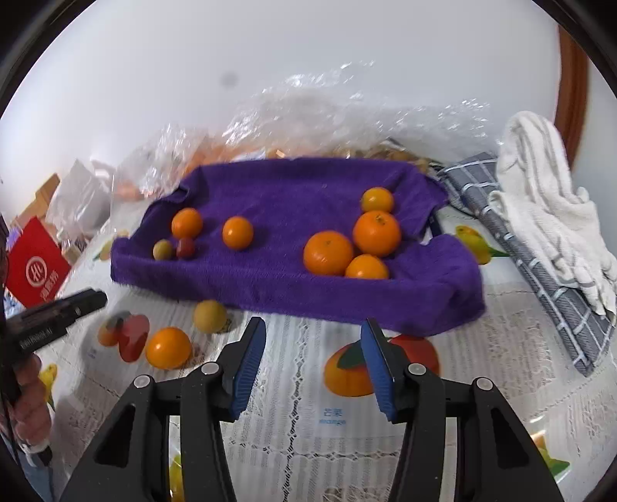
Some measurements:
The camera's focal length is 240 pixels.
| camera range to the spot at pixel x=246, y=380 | 7.7 cm |
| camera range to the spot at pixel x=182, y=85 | 31.5 cm |
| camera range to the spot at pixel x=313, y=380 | 14.8 cm |
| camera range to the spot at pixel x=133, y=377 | 14.6 cm |
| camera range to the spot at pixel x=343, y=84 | 26.8 cm |
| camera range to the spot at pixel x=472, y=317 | 15.9 cm |
